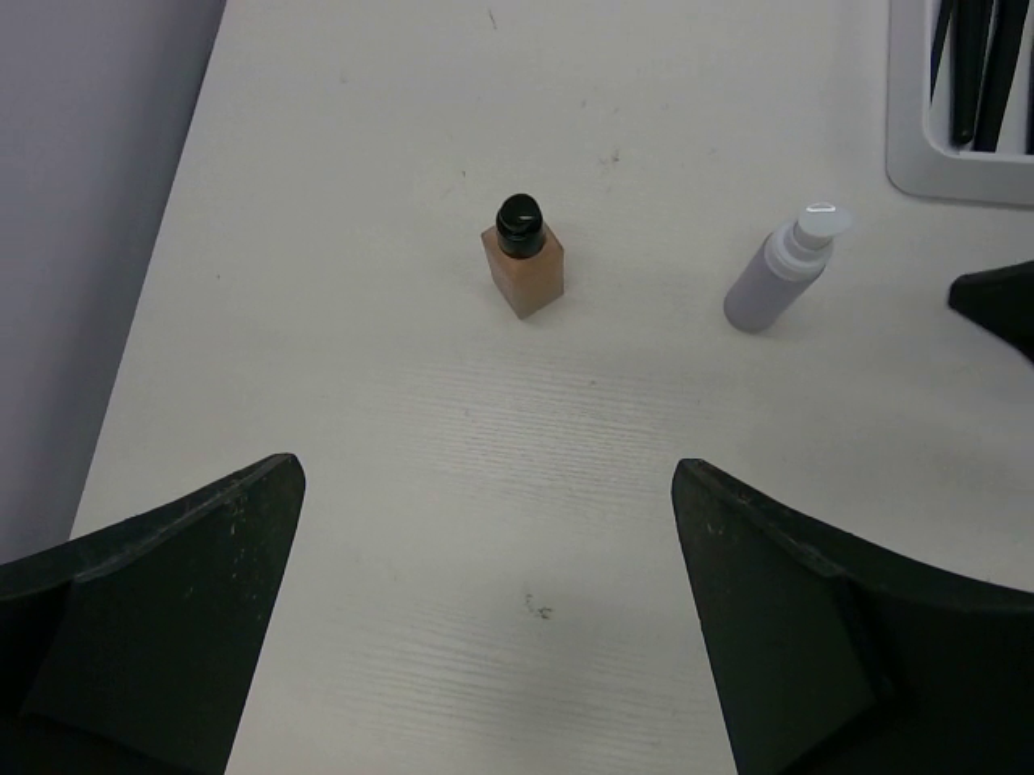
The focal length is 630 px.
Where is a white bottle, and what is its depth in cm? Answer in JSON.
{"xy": [795, 254], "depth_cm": 27.8}
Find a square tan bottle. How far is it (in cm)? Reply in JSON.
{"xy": [522, 246], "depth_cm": 29.5}
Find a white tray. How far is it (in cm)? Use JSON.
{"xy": [924, 165], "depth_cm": 34.6}
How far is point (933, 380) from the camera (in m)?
0.346
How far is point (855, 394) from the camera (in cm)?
34.8
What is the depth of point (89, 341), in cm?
40.6
